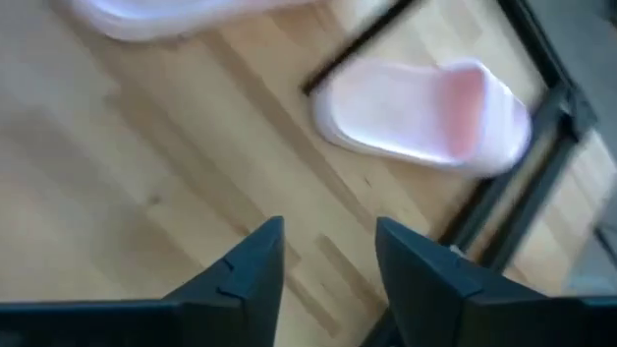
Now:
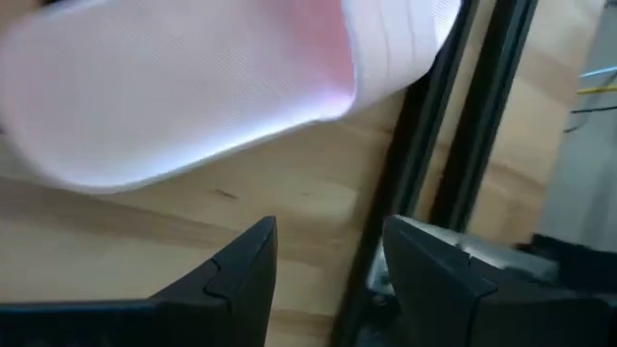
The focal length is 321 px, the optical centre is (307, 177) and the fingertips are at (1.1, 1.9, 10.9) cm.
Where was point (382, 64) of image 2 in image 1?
[488, 145]
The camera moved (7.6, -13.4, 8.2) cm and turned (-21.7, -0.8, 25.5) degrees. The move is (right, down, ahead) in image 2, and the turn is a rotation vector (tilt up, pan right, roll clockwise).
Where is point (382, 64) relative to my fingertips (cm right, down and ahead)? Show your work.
Same point in image 1: (488, 145)
Lens distortion: small
With the camera's turn undone = (488, 145) rotated by (21.7, 0.8, -25.5) degrees = (459, -82)
Disparity in y = -82 - 64 = -146 px
Pixels from centre = -82 - 177 = -259 px
Depth = (focal length * move down - pixels from centre * move ahead) / disparity = (321 * (-13.4) - (-259) * 8.2) / (-146) = (-4301.4 - (-2123.8)) / (-146) = -2177.6 / (-146) = 14.9 cm
Right of the camera = (x - centre x) * depth / focal length = (382 - 307) * 14.9 / 321 = 3.5 cm
Down from the camera = (y - centre y) * depth / focal length = (64 - 177) * 14.9 / 321 = -5.2 cm
Offset = (right, down, depth) - fingertips = (3.5, -5.2, 14.9) - (1.1, 1.9, 10.9) = (2.4, -7.1, 4.0) cm
Between the fingers? no
